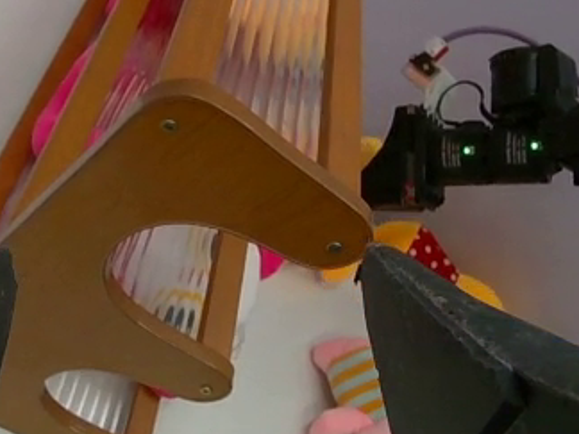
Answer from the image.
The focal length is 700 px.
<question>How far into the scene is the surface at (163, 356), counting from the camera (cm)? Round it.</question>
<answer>36 cm</answer>
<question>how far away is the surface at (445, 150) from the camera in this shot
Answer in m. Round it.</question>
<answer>0.67 m</answer>
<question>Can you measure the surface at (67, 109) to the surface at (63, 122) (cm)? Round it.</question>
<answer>1 cm</answer>
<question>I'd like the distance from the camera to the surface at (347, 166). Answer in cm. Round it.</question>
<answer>32 cm</answer>
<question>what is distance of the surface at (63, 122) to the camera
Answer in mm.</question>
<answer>387 mm</answer>
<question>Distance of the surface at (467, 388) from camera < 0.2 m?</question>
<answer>yes</answer>
